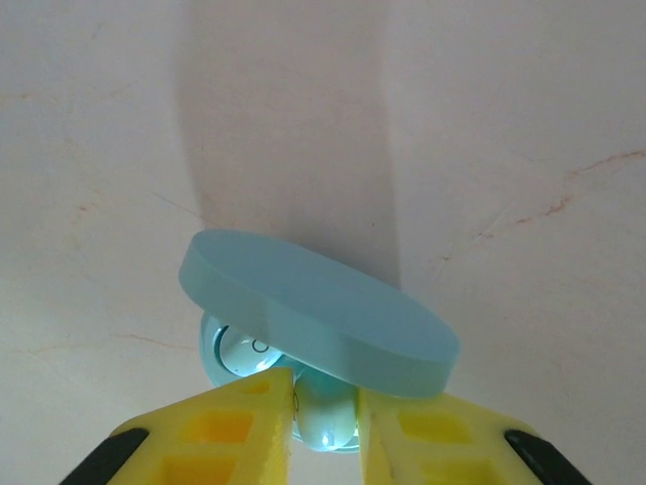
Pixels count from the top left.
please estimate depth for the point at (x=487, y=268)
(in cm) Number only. 10.9
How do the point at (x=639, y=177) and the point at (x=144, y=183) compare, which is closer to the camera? point at (x=639, y=177)
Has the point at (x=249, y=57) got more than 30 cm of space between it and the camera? No
